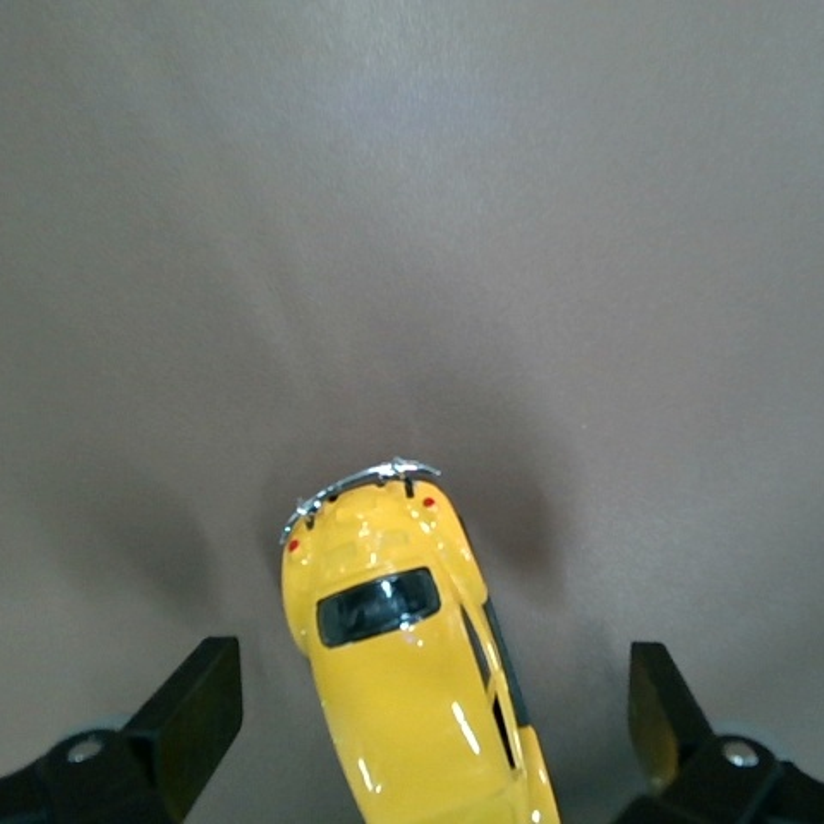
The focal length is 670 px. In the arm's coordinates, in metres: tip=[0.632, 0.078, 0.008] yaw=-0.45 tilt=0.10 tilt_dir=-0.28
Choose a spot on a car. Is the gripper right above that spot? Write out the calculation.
Car: pixel (404, 670)
Spot straight below the gripper: (441, 656)
Offset right in the image ~ -0.009 m
Offset up in the image ~ 0.007 m, after correcting for the viewing angle (in raw pixels, the point is below the landing spot)
Image right, in the arm's axes = (cos(yaw), sin(yaw)) = (cos(-0.45), sin(-0.45)) = (0.900, -0.435)
Image up, in the arm's axes = (-sin(yaw), cos(yaw)) = (0.435, 0.900)
Move = offset right * image right + offset up * image up = -0.009 * (0.900, -0.435) + 0.007 * (0.435, 0.900) = (-0.005, 0.010) m
Target = tip + move = (0.632, 0.078) + (-0.005, 0.010) = (0.627, 0.088) m
Length of the move = sqrt((-0.005)**2 + 0.010**2) = 0.011 m
Lined up (within 0.02 m)? 0.011 < 0.02, so yes
